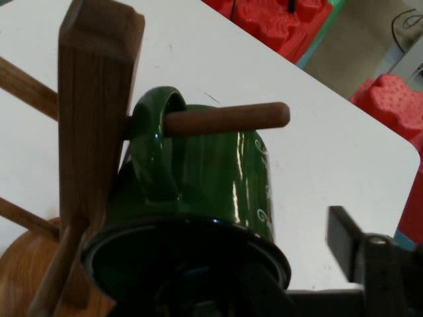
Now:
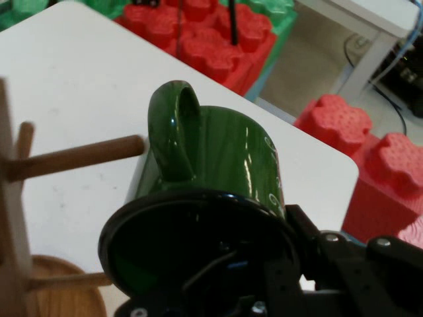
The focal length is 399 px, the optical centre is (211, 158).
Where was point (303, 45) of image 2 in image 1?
[349, 19]
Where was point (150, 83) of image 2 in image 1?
[205, 47]
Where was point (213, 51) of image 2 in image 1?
[269, 17]
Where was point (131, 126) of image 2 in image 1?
[185, 91]
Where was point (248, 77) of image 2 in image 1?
[300, 49]
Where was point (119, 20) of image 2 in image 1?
out of view
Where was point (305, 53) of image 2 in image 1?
[351, 28]
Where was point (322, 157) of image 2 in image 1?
[382, 141]
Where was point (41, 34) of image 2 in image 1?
out of view
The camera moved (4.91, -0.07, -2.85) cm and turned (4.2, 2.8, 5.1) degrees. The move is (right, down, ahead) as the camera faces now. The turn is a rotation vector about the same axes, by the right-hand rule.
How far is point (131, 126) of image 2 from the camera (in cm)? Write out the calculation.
Match in image 1: (185, 91)
Lens distortion: small
Without the rotation = (185, 91) rotated by (-4.2, -2.8, -5.1) degrees = (161, 124)
Parallax in x = 161 - 131 = 30 px
Pixels from centre = 161 - 211 = -50 px
Depth = (focal length * move right - pixels from centre * move ahead) / parallax = (399 * 4.91 - (-50) * (-2.85)) / 30 = (1959.09 - 142.5) / 30 = 1816.59 / 30 = 60.6 cm
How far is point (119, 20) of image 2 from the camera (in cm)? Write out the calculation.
Match in image 1: out of view, so can't triangulate
Depth by eye ~ 87.7 cm
